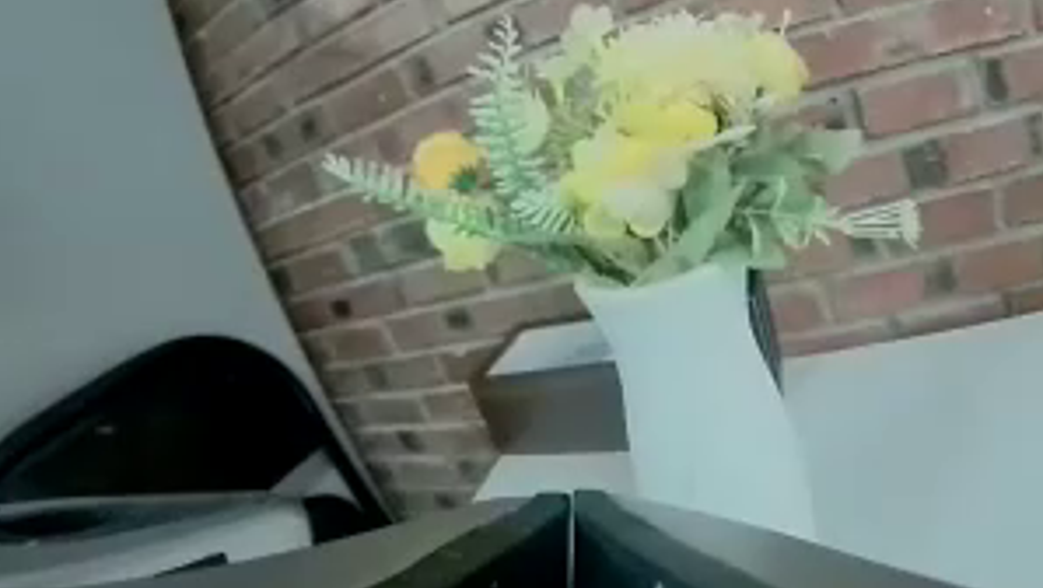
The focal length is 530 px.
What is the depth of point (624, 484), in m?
0.43
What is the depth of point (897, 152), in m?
0.43
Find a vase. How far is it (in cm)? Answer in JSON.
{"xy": [705, 397], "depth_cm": 22.1}
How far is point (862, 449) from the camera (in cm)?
37.1
